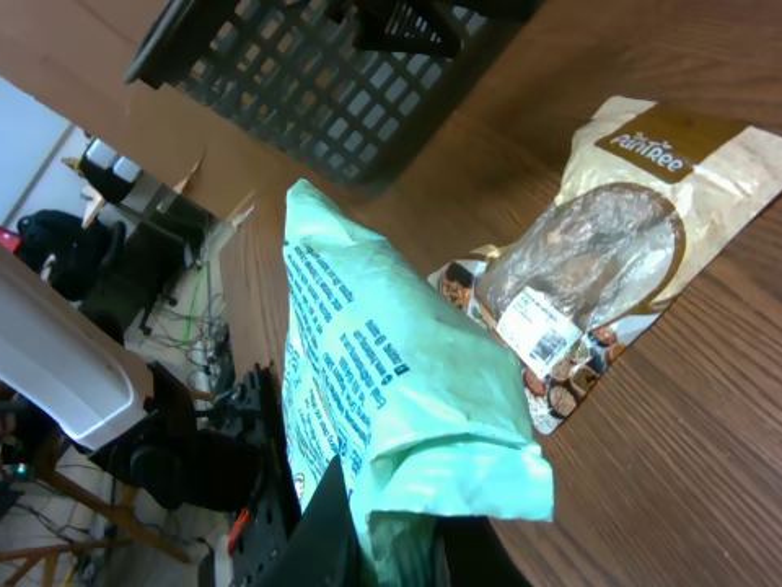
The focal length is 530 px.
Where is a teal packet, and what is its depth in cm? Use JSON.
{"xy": [404, 398], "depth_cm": 7.9}
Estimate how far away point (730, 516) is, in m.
0.25
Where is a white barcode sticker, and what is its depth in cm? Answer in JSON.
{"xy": [538, 331], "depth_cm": 34.4}
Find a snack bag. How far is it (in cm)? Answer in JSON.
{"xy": [675, 172], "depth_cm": 32.6}
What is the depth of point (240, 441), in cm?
48.9
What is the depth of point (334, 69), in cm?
52.9
